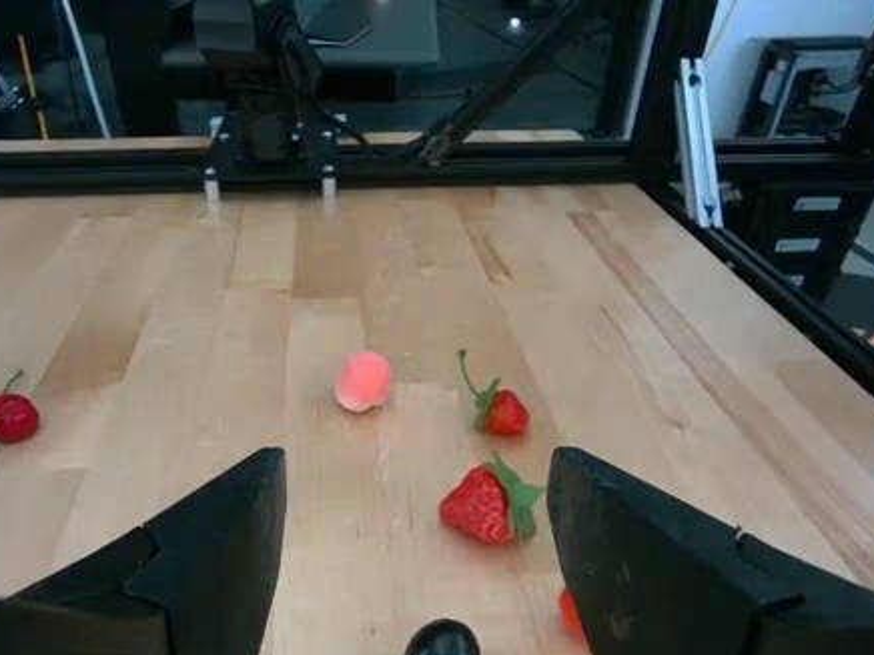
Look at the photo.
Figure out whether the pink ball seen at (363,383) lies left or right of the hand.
left

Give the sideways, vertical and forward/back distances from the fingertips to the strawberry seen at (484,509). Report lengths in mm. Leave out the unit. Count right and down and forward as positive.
+39, +91, +134

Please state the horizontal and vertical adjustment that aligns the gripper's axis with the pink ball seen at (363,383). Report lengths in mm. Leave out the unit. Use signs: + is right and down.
-11, +68

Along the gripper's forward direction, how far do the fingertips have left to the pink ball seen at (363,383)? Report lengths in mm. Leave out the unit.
219

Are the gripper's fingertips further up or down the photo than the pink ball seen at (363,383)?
down

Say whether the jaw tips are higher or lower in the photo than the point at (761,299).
lower

